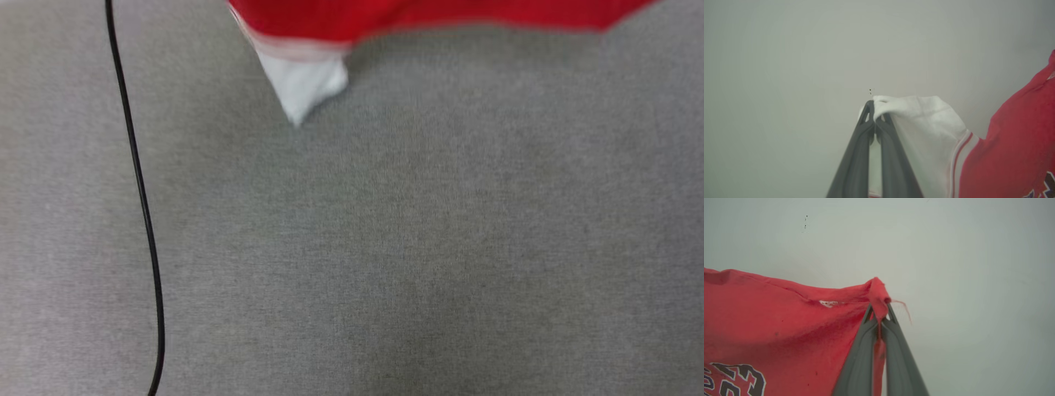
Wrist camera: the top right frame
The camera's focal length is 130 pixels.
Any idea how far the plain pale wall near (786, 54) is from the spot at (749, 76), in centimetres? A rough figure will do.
The segment joining the plain pale wall near (786, 54) and the spot at (749, 76) has a length of 11 cm.
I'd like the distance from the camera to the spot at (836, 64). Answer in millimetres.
The depth of the spot at (836, 64) is 359 mm.
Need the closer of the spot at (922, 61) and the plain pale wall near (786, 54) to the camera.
Between the spot at (922, 61) and the plain pale wall near (786, 54), the one closer to the camera is the plain pale wall near (786, 54).
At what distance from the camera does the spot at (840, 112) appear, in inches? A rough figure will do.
The range from the camera to the spot at (840, 112) is 15 in.
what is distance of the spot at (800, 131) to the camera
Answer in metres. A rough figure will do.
The spot at (800, 131) appears at a camera distance of 0.35 m.
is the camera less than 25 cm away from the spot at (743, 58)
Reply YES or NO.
NO
